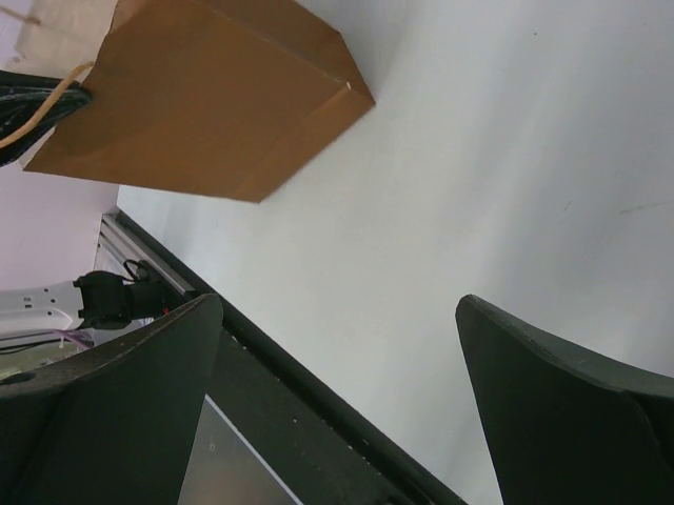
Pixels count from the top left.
**Question:** Camera-to-pixel 498,256 range, in centimetres? Tell me briefly.
**Answer:** It's roughly 37 cm from the lens.

**Question:** Give me the depth of the bench at 506,159. [centimetres] Tell me briefly.
**Answer:** About 36 cm.

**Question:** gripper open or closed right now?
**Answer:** Open, jaws apart

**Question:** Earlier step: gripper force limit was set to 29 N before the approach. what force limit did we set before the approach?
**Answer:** The gripper force limit was set to 29 N.

**Question:** Between pixel 196,158 and pixel 158,334, which is at greater depth? Tell me briefly.
**Answer:** Pixel 196,158 is the farther one.

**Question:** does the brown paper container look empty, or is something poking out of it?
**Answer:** It's not empty, some shiny black material is poking out of it.

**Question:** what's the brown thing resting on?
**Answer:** It's resting on the white tabletop.

